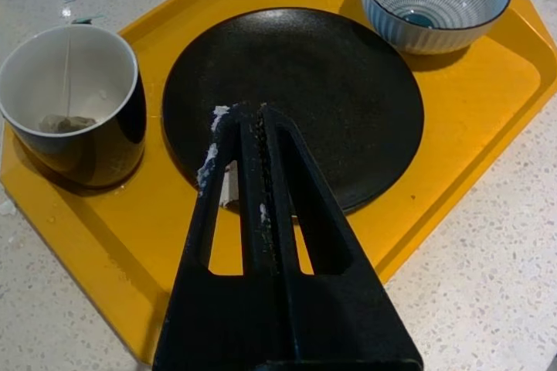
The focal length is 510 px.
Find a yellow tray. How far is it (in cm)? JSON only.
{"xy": [113, 232], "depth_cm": 36.0}
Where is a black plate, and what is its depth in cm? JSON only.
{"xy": [291, 58], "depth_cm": 43.2}
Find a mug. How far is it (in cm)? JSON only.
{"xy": [93, 154], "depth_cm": 31.9}
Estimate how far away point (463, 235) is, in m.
0.35
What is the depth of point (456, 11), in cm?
44.2
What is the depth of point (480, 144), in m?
0.39
